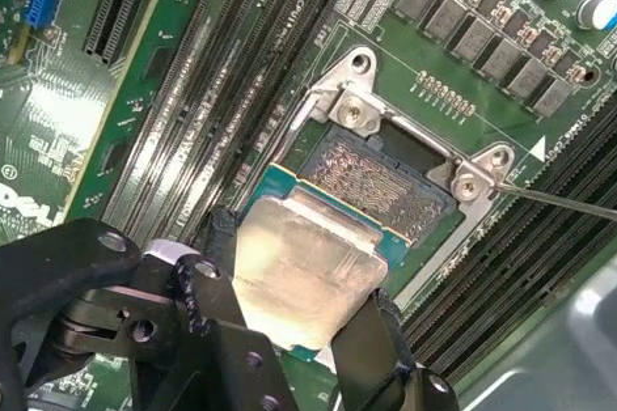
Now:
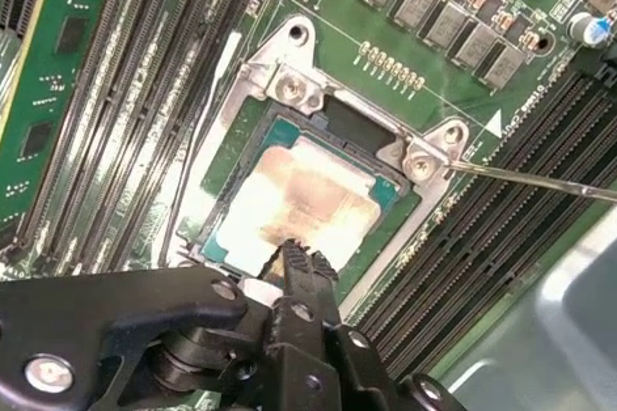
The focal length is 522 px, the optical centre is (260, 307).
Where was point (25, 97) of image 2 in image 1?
[114, 119]
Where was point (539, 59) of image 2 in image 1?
[584, 90]
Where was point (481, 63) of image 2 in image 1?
[530, 94]
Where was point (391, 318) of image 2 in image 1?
[429, 327]
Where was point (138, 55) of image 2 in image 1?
[210, 79]
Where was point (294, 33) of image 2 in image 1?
[356, 62]
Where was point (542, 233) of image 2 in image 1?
[578, 251]
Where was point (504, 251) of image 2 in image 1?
[541, 267]
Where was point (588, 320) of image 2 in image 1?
out of view
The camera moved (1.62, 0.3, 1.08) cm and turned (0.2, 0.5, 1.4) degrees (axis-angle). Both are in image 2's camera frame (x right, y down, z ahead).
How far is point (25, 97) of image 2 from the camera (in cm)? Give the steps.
Same point in image 1: (114, 119)
Lens distortion: small
Corrected for the turn = (114, 119) rotated by (-0.2, -0.5, -1.4) degrees = (105, 124)
Parallax in x = 105 - 25 = 80 px
Pixels from centre = 105 - 260 = -155 px
Depth = (focal length * move right - pixels from centre * move ahead) / parallax = (522 * 1.62 - (-155) * 1.08) / 80 = (845.64 - (-167.4)) / 80 = 1013.04 / 80 = 12.7 cm
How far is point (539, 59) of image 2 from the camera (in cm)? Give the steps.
Same point in image 1: (584, 90)
Lens distortion: small
Corrected for the turn = (584, 90) rotated by (-0.2, -0.5, -1.4) degrees = (572, 86)
Parallax in x = 572 - 539 = 33 px
Pixels from centre = 572 - 260 = 312 px
Depth = (focal length * move right - pixels from centre * move ahead) / parallax = (522 * 1.62 - 312 * 1.08) / 33 = (845.64 - 336.96) / 33 = 508.68 / 33 = 15.4 cm
